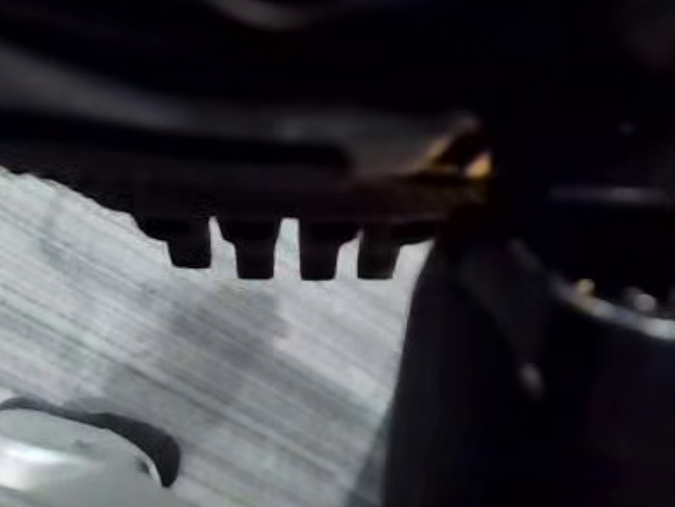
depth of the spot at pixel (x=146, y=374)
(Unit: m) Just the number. 0.572
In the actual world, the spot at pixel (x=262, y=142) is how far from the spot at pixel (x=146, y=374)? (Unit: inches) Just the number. 22.5
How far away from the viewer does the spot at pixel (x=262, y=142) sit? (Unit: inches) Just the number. 2.5
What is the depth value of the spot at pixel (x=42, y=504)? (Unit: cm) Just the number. 14.0
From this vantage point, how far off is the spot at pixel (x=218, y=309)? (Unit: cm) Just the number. 61.4
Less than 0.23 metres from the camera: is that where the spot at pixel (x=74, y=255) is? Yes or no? No
